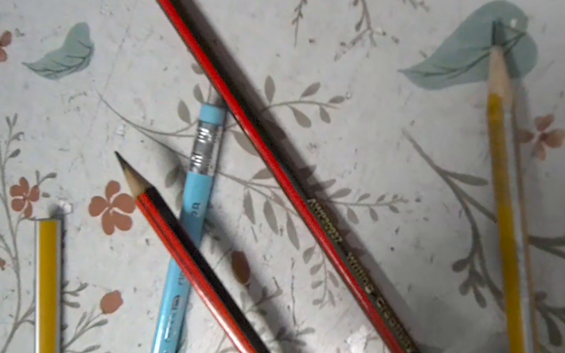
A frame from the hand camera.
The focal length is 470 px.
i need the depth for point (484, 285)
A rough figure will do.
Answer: Point (484, 285) sits 12 centimetres from the camera.
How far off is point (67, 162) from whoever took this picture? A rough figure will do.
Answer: Relative to the camera, point (67, 162) sits at a depth of 17 centimetres.
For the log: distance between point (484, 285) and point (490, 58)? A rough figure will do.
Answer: distance from point (484, 285) to point (490, 58) is roughly 6 centimetres
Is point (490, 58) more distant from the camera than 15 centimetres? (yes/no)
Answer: No.
